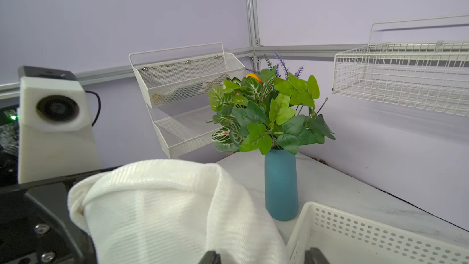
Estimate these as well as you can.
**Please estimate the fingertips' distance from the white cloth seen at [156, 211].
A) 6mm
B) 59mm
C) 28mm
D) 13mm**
B

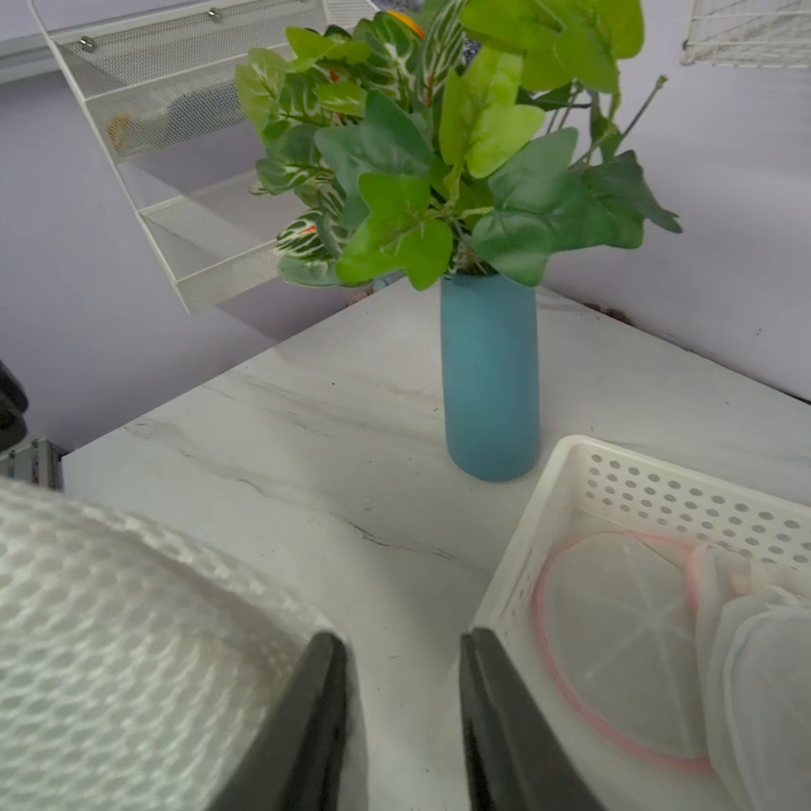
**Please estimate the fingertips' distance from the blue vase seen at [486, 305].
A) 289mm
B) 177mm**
A

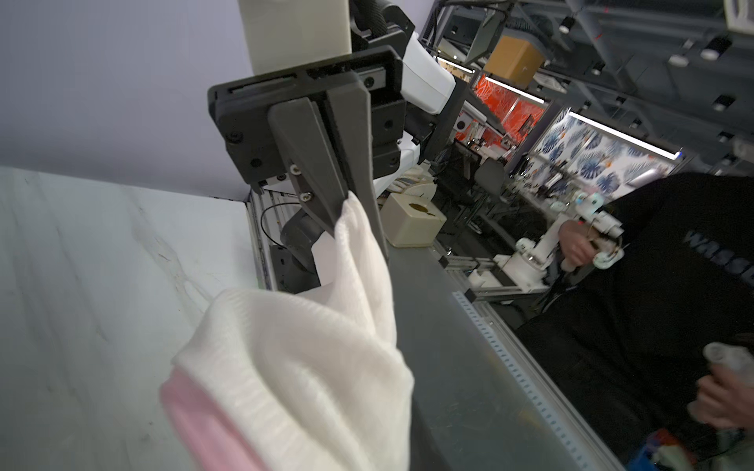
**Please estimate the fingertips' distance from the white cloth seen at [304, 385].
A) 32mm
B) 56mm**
A

